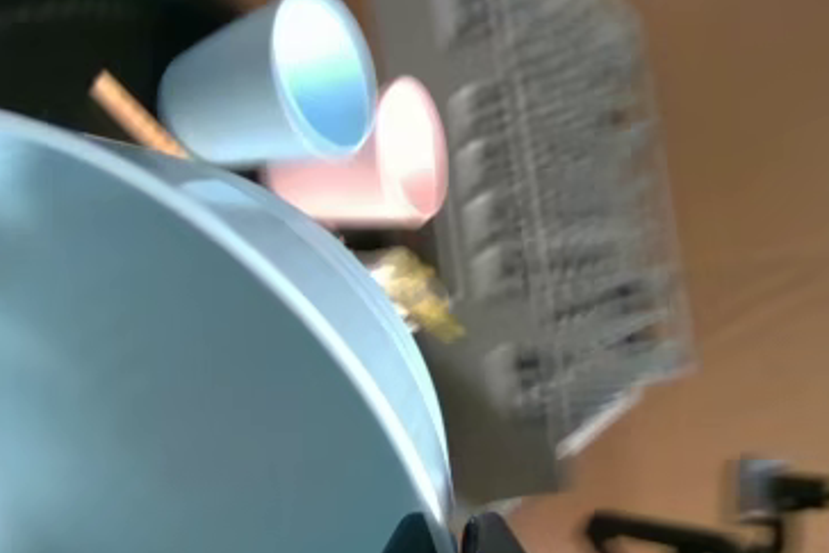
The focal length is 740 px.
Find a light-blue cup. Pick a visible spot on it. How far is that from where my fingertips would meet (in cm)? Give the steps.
Where the fingertips would meet: pixel (447, 549), depth: about 9.5 cm
Light-blue cup: pixel (269, 92), depth: about 31.3 cm
Forward = object depth - fingertip depth = 31.3 - 9.5 = 21.8 cm
Right of the fingertips: about -7.7 cm
Down from the fingertips: about -11.6 cm
Total distance = sqrt(forward^2 + right^2 + down^2) = sqrt(21.8^2 + (-7.7)^2 + (-11.6)^2) = 25.9 cm
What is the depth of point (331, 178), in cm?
38.7
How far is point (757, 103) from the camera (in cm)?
95.4
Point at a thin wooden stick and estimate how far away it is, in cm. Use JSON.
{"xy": [112, 96], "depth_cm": 33.0}
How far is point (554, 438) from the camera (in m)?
0.52
